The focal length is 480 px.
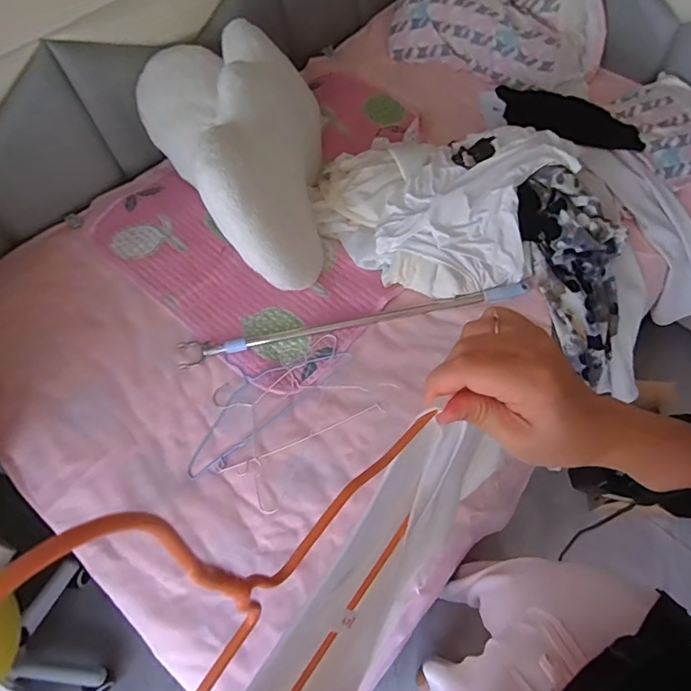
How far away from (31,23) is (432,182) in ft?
3.80

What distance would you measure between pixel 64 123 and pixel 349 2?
87.8 cm

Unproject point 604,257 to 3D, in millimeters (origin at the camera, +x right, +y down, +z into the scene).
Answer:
(572, -193, 1021)

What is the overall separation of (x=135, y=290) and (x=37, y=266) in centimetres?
23.6

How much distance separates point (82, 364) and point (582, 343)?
1024mm

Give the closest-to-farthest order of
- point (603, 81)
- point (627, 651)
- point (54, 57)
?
point (627, 651)
point (54, 57)
point (603, 81)

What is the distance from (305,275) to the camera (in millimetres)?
1068

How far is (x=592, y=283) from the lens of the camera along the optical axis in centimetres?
102.6

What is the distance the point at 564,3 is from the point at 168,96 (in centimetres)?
105.8

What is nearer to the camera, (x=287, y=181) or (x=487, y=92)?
(x=287, y=181)

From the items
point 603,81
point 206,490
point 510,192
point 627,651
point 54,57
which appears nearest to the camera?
point 627,651

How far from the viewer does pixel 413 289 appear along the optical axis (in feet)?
3.53

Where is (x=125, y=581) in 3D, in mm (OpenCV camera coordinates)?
(-370, 403, 847)

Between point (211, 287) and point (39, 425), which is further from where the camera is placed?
point (211, 287)

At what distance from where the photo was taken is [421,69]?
1.48 meters

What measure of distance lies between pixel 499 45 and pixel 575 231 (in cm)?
70.5

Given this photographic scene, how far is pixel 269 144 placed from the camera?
3.453ft

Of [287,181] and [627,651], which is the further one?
[287,181]

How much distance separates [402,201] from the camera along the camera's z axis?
43.31 inches

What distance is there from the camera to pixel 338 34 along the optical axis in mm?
1529

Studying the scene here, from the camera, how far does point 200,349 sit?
1053mm

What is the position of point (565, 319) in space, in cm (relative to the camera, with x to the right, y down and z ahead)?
(47.8, -5.6, 100.7)

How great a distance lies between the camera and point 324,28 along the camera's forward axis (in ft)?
4.91
